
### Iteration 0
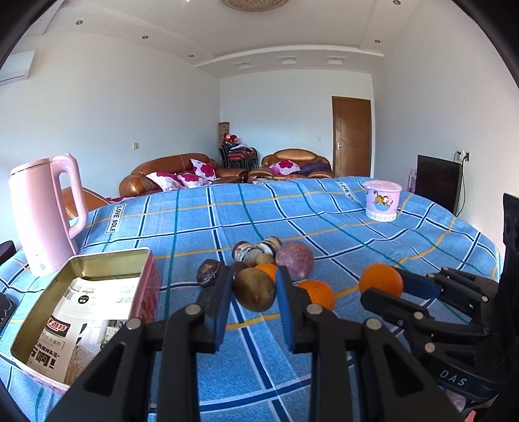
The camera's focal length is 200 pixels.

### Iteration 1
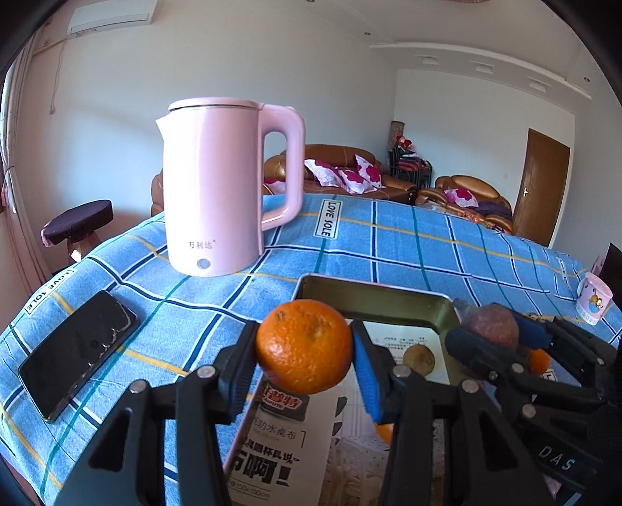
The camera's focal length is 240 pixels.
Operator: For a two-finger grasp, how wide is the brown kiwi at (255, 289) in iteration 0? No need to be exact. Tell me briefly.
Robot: Maybe 1 inch.
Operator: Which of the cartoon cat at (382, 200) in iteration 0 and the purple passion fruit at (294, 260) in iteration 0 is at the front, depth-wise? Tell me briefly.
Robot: The purple passion fruit, it seems.
